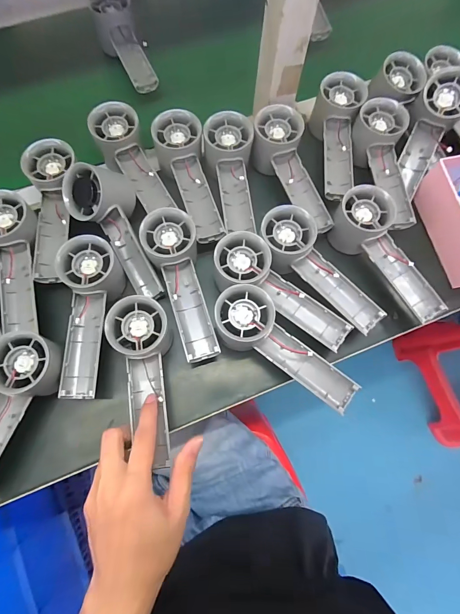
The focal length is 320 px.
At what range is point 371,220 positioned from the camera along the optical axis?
1.181ft

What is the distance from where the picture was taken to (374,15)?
72.1 cm

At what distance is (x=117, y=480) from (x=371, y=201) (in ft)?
1.198

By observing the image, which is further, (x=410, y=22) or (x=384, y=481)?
(x=384, y=481)

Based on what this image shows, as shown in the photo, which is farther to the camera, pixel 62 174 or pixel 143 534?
pixel 62 174

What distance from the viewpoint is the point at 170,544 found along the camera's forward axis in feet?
0.799

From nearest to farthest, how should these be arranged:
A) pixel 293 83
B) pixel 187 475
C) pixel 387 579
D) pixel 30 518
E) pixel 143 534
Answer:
pixel 143 534 → pixel 187 475 → pixel 293 83 → pixel 30 518 → pixel 387 579

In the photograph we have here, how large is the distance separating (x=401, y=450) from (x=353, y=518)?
27.2 centimetres

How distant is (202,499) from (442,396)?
2.818ft

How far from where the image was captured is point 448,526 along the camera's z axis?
0.962 meters

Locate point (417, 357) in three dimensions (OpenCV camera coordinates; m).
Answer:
(0.584, 0.159, 1.026)

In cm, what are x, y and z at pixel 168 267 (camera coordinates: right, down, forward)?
(-6.7, -4.2, 34.5)

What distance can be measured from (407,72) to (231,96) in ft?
0.730

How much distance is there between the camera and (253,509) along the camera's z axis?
41.8cm

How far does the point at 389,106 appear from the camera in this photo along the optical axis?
1.304ft

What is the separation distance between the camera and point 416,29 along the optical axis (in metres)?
0.708

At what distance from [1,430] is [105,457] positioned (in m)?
0.111

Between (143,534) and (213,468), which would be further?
(213,468)

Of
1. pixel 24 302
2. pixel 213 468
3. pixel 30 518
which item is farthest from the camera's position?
pixel 30 518

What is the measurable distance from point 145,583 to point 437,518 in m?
1.104

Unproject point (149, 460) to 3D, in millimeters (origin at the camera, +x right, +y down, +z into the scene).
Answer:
(-67, 128, 262)

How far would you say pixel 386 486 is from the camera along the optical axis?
1056 mm

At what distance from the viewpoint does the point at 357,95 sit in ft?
1.338
